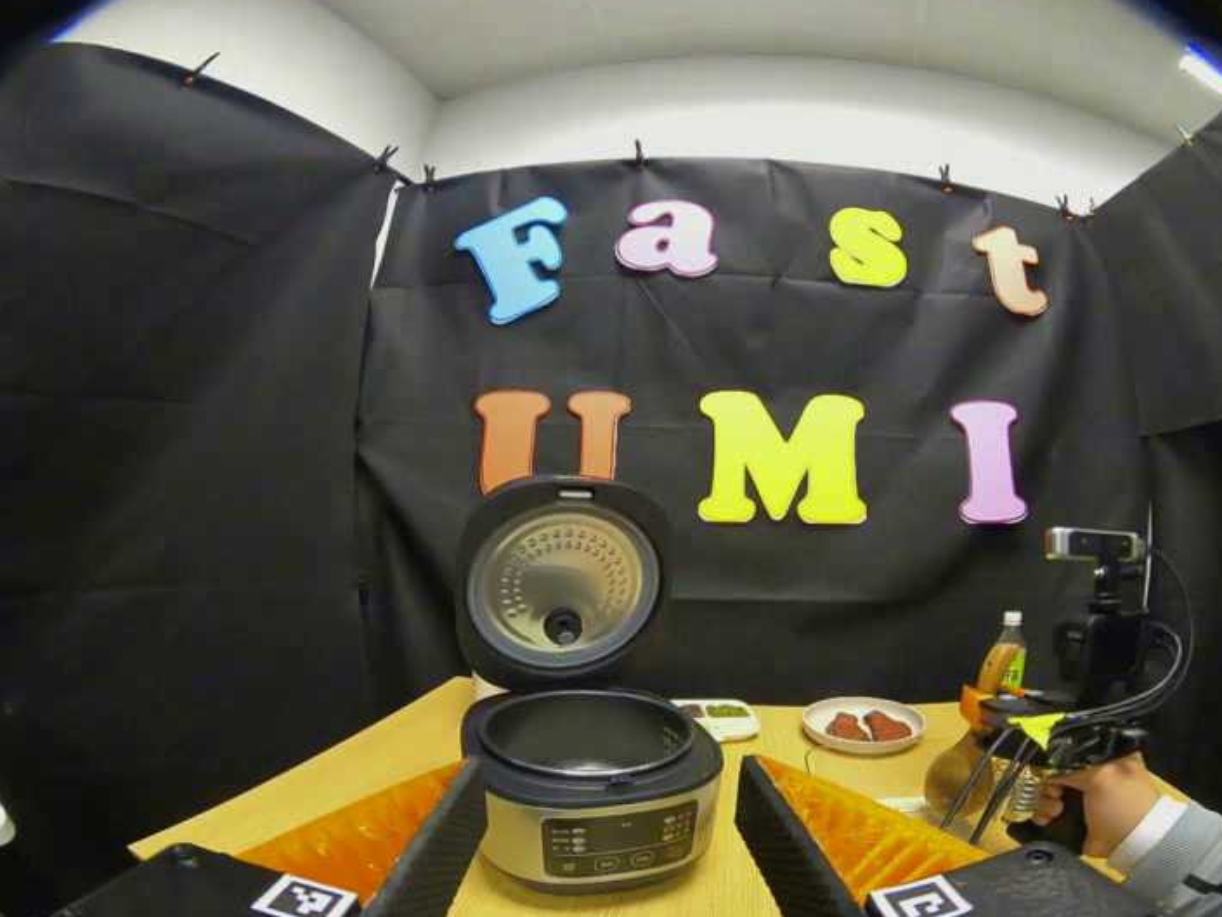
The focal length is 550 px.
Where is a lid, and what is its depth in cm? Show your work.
Location: (562, 562)
Endpoints: (464, 581), (665, 586)
Size in pixels = √((665 − 464)² + (586 − 581)²) = 201 px
Actual size ≈ 19.5 cm
Depth = focal length × actual size / size in pixels = 550 × 19.5 / 201 = 53.4 cm
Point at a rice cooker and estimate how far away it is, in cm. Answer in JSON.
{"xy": [578, 732], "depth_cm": 49.7}
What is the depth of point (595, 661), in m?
0.546
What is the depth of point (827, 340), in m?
1.055
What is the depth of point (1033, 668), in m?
0.940
